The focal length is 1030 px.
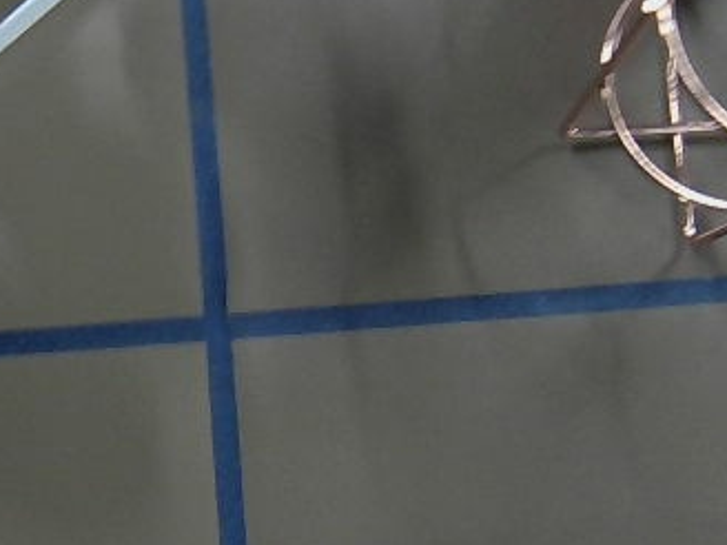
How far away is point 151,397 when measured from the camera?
0.37m

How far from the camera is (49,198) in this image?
0.38 metres

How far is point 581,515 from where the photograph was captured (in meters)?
0.37

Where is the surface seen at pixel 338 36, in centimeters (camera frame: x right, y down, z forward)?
(-1.0, -9.0, 39.7)

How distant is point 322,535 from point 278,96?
16.4 centimetres

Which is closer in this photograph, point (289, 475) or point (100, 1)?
point (289, 475)

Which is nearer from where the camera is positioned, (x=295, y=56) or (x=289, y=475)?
(x=289, y=475)

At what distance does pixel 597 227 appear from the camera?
39.0 cm

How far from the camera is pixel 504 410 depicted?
37.8 centimetres

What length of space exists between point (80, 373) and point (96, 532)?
5.8 centimetres

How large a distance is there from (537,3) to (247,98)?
4.57 inches

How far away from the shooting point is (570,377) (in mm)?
381

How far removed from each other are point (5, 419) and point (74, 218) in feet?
0.26

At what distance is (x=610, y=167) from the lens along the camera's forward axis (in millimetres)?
394

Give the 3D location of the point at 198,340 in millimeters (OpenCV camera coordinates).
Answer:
(-61, 25, 377)

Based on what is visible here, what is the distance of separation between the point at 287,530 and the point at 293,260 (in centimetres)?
9.9

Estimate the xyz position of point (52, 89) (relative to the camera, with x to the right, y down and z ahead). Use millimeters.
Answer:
(-119, -70, 389)

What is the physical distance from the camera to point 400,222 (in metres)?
0.39

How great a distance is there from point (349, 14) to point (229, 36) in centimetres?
4.6

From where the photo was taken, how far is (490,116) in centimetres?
39.5
